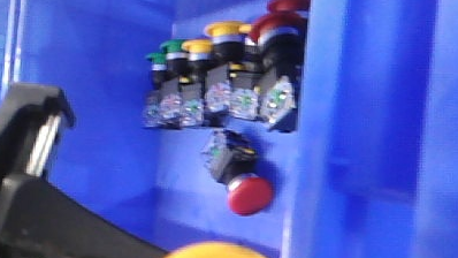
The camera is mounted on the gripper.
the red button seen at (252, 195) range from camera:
445mm
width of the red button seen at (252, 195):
36mm
